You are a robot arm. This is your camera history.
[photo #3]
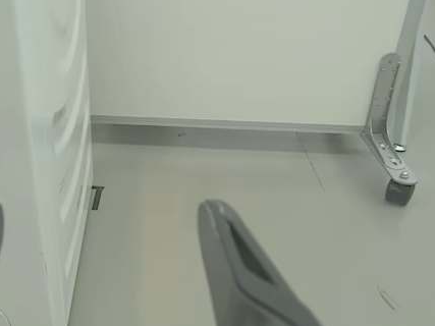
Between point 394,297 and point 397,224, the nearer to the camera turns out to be point 394,297.
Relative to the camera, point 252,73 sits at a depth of 1.04 metres.
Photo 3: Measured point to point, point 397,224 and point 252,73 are 0.37 metres apart.
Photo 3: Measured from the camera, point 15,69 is 0.38 metres away.
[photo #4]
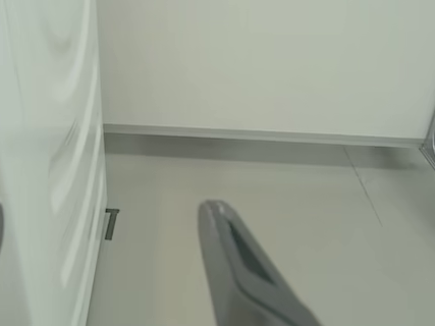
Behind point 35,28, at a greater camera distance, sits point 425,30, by 0.53 metres.
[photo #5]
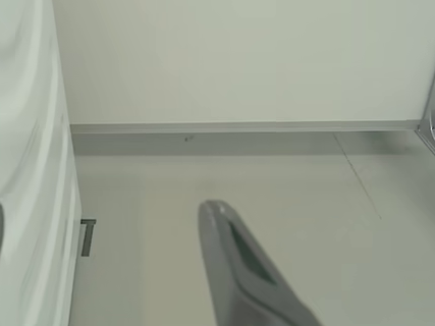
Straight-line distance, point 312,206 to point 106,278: 0.34 metres.
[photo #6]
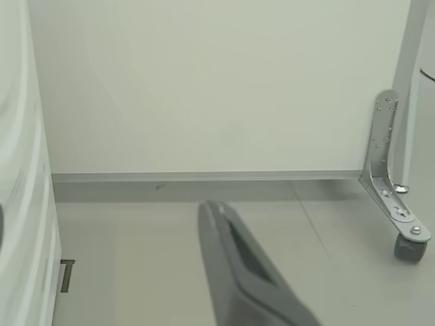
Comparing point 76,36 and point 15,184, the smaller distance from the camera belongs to point 15,184.
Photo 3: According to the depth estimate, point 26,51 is 0.40 metres from the camera.
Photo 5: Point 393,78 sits 0.86 metres from the camera.
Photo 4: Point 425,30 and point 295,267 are 0.42 metres apart.
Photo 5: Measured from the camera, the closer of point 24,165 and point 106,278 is point 24,165.
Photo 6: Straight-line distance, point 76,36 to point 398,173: 0.65 metres.
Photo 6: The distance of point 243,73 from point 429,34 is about 1.41 metres.
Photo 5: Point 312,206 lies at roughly 0.83 metres from the camera.
